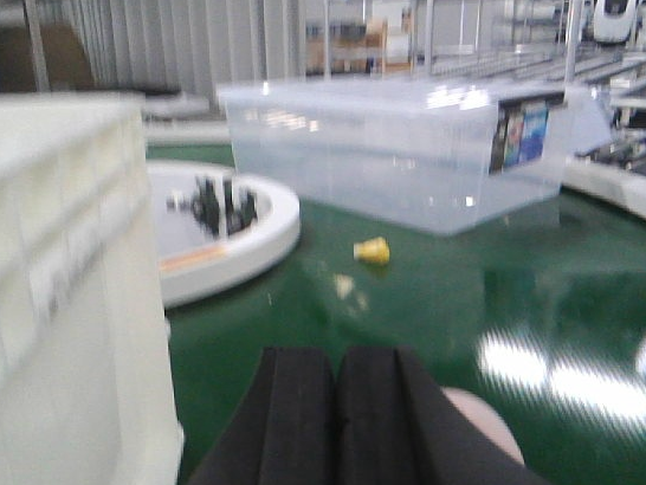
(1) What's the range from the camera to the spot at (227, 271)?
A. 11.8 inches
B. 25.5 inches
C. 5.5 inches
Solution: B.
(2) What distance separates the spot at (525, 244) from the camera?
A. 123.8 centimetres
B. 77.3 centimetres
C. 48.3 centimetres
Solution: B.
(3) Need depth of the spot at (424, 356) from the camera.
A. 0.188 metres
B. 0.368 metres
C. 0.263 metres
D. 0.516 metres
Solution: D.
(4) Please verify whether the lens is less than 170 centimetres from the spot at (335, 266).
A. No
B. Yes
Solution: B.
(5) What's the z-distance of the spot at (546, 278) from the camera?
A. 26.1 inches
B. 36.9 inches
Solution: A.
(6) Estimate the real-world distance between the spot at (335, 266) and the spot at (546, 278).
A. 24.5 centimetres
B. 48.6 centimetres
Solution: A.
